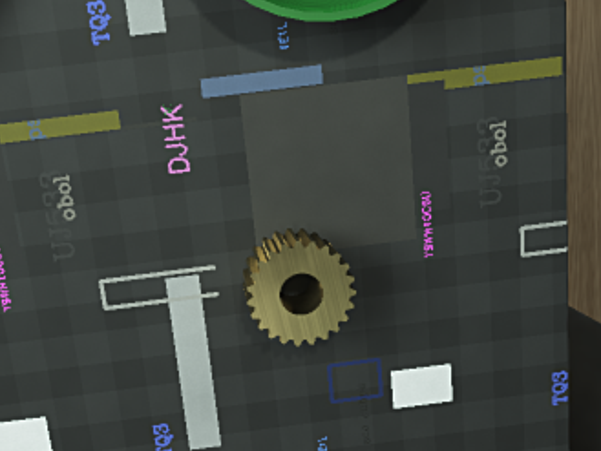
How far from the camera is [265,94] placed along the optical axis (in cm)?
22.8

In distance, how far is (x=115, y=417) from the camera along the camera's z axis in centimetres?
24.7

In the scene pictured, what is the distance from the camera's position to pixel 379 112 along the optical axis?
0.238 meters

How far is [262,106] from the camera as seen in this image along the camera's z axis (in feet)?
0.750

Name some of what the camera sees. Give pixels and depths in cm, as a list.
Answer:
- gear (311, 302): 23.5 cm

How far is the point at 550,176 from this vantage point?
0.843ft

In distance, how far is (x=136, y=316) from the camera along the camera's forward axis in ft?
0.782

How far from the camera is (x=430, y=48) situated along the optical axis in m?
0.236
